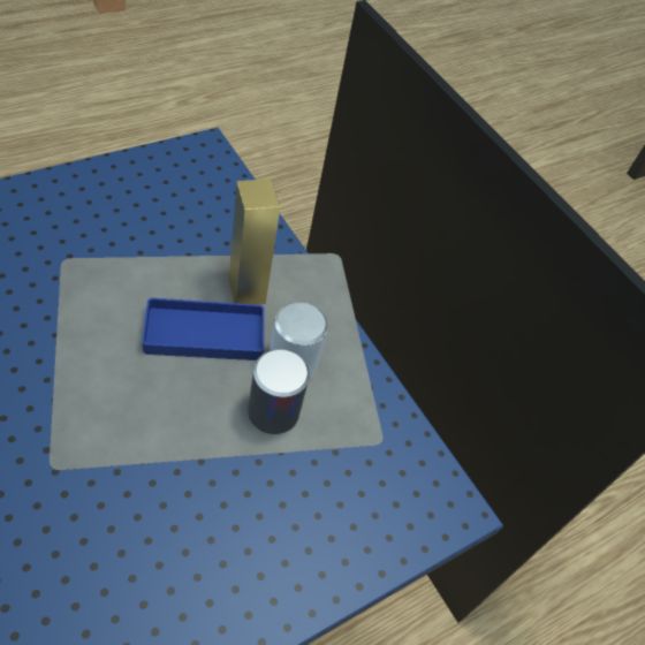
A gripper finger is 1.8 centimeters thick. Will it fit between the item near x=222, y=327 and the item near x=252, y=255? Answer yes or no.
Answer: no
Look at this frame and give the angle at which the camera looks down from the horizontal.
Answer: 52 deg
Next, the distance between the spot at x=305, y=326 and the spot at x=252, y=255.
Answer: 13.8 centimeters
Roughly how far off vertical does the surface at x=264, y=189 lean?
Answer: 90 deg
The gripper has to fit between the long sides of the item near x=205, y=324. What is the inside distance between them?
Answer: 8.1 centimeters
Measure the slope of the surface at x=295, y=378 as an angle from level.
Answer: 0 deg
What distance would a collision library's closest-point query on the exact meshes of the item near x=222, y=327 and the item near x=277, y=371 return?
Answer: 5.4 centimeters
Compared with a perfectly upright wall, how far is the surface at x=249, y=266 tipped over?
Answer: 0 deg
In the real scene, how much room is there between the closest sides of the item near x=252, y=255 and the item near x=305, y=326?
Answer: 8.4 centimeters
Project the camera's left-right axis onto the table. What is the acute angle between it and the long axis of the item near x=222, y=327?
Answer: 2 deg
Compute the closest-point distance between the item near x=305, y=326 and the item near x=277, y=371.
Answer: 1.4 centimeters
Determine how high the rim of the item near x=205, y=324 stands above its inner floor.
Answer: 2.2 centimeters
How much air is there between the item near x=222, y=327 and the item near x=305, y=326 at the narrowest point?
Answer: 0.9 centimeters
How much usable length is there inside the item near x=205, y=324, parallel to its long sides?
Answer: 17.0 centimeters
